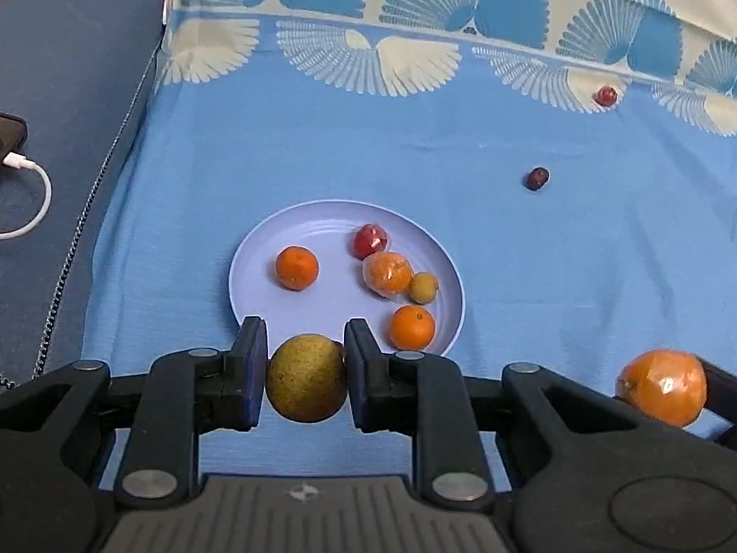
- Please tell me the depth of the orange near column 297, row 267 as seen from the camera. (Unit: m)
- About 0.433 m.
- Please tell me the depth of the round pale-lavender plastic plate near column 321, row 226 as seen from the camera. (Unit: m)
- About 0.497 m.
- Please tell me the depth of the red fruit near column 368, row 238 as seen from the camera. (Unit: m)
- About 0.472 m.
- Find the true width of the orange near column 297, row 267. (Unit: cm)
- I'd say 3.7 cm.
